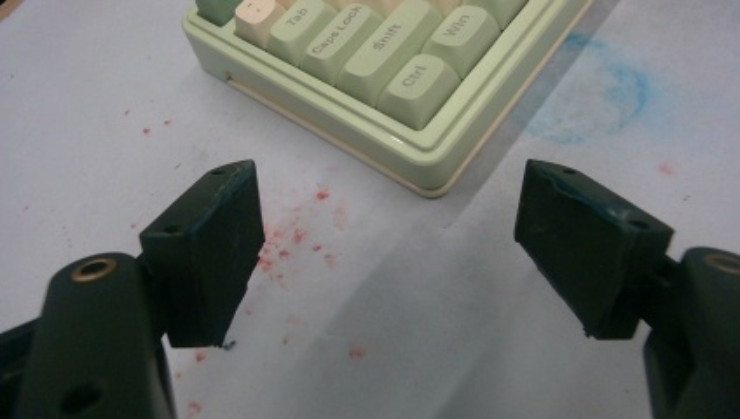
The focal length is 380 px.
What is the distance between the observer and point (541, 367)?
0.101m

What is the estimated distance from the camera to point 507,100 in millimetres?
130

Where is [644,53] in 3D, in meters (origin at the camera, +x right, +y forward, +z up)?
(0.096, 0.131, 0.055)

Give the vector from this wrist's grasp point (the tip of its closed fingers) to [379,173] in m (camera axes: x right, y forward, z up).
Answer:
(-0.001, 0.033, 0.009)

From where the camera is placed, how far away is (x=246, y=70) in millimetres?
153

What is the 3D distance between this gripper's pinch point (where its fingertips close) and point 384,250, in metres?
0.027

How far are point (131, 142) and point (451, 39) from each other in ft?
0.530

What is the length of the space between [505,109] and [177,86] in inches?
6.49

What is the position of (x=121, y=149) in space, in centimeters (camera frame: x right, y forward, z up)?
(-12.5, 18.8, 3.0)

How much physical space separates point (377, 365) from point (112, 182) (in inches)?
6.05

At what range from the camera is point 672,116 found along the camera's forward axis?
12.0cm

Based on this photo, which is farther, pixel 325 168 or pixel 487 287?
pixel 325 168

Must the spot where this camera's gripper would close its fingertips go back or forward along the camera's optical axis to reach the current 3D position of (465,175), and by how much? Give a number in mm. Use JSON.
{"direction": "forward", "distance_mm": 23}

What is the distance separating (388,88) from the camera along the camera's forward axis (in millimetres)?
118

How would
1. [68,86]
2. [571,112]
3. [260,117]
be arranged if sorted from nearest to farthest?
[571,112] < [260,117] < [68,86]

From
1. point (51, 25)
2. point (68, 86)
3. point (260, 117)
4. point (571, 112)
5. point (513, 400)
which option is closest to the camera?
point (513, 400)

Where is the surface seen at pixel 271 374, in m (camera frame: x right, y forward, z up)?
(-0.031, 0.120, -0.052)

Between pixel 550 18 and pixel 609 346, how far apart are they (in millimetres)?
103

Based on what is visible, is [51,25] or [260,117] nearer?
[260,117]

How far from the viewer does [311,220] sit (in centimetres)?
14.0

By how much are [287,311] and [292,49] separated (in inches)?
3.68

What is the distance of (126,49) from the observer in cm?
22.7

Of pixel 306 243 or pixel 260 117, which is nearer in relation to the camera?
pixel 306 243

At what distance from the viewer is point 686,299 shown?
6.4 cm

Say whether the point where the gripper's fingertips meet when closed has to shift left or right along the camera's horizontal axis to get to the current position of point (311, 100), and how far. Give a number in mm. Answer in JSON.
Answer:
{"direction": "left", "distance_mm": 26}

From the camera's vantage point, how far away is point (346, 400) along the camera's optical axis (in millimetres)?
110

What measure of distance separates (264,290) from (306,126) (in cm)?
6.8
